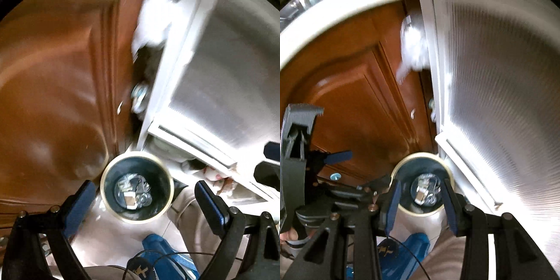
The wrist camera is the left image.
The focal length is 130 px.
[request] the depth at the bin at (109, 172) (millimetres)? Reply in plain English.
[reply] 436 mm from the camera.
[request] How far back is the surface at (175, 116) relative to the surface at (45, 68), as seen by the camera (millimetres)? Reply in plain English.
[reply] Depth difference is 209 mm.
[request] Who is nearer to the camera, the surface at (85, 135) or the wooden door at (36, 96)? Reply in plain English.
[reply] The wooden door at (36, 96) is nearer the lens.
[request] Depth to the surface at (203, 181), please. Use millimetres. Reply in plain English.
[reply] 99 mm.
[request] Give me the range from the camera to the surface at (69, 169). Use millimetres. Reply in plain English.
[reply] It's about 207 mm away.
